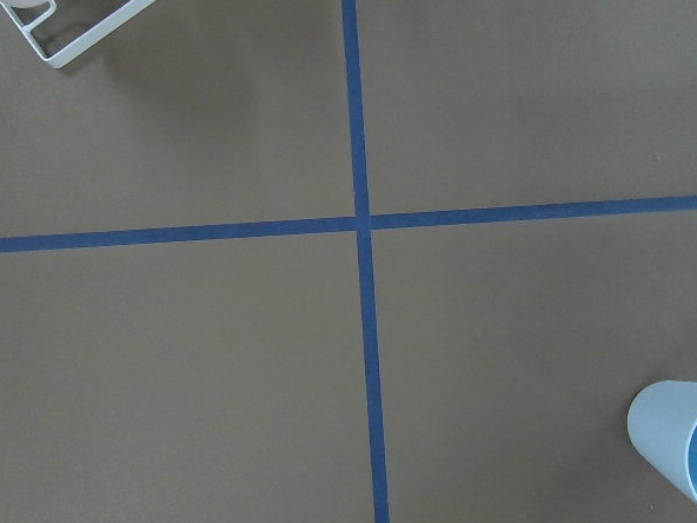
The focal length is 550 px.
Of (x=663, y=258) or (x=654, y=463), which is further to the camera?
(x=663, y=258)

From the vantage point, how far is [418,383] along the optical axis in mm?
374

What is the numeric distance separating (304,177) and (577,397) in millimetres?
241

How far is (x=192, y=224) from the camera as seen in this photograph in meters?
0.375

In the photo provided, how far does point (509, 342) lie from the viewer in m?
0.375

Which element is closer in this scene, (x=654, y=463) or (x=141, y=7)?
(x=654, y=463)

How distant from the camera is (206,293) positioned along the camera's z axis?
37.4cm

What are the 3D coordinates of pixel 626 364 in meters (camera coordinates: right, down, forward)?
(0.191, 0.071, 0.376)

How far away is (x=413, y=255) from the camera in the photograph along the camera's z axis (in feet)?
1.234

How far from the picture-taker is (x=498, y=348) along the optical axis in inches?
14.76

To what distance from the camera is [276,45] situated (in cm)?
37.9

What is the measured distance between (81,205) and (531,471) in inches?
14.09

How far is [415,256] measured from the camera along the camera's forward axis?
14.80 inches

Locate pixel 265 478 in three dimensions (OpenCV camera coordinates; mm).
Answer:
(-57, 148, 371)

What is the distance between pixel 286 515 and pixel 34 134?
31.3cm

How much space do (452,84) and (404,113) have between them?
0.128ft

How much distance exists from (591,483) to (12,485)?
39.6 centimetres

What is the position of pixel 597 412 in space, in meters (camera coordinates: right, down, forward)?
(0.171, 0.104, 0.375)

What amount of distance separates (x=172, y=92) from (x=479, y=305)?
0.843 feet

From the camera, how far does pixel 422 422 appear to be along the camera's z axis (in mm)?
373
